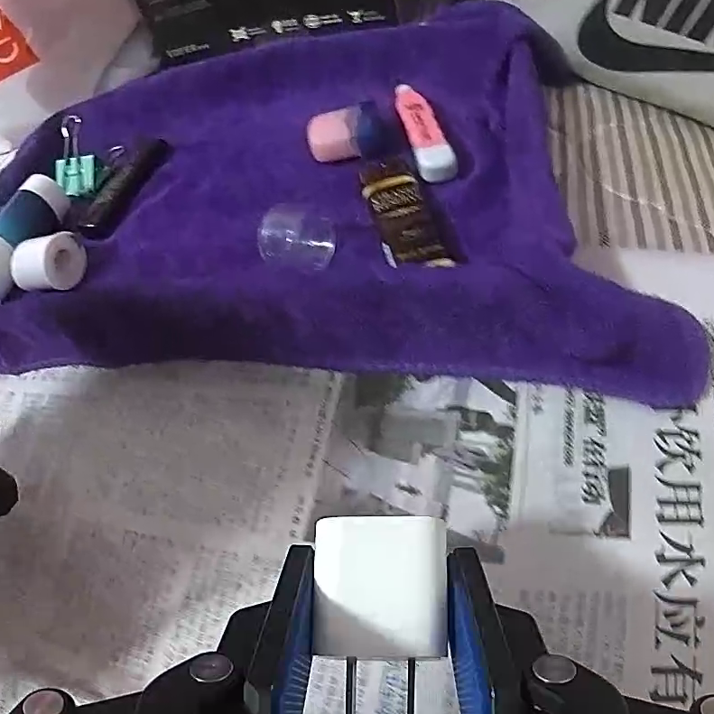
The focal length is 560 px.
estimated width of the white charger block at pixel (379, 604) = 2.5cm
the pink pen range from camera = 21.9cm
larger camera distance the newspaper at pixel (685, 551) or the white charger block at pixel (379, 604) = the newspaper
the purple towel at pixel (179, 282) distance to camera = 17.9cm
